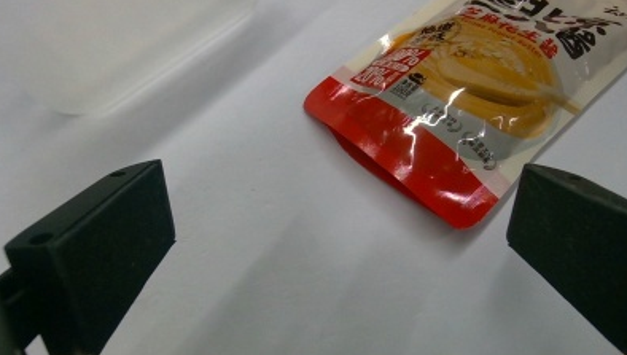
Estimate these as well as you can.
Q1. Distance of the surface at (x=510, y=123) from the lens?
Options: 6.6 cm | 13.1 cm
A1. 13.1 cm

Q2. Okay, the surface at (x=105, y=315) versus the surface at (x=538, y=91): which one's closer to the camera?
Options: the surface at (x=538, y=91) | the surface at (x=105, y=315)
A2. the surface at (x=105, y=315)

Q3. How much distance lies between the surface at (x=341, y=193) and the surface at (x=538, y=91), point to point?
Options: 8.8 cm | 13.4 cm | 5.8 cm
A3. 8.8 cm

